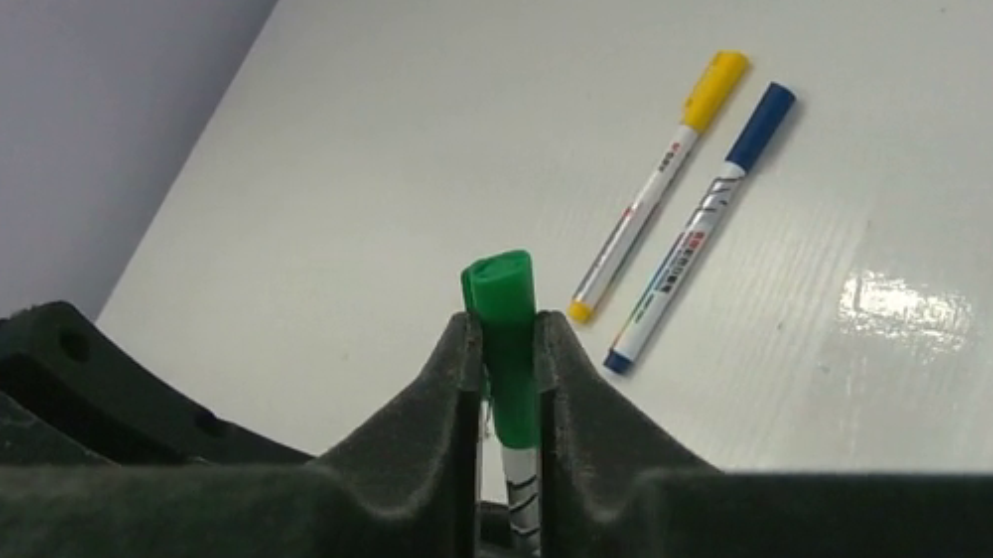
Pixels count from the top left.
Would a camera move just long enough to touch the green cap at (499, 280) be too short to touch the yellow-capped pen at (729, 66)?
yes
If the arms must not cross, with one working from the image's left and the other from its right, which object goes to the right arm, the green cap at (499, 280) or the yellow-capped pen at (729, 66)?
the yellow-capped pen
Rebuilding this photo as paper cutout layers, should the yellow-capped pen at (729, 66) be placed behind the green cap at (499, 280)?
yes
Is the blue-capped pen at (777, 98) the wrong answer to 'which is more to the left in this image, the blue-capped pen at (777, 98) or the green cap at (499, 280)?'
yes
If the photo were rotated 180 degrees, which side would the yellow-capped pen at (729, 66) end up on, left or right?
left
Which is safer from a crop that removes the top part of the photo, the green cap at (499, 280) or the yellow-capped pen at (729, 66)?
the green cap
